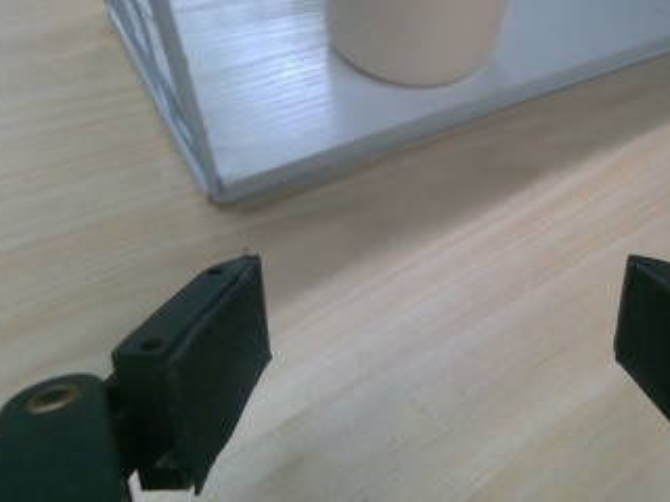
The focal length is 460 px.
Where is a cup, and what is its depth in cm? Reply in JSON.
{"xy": [419, 42], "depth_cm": 19.2}
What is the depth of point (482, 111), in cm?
22.8
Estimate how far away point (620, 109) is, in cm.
25.3
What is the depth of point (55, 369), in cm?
13.7
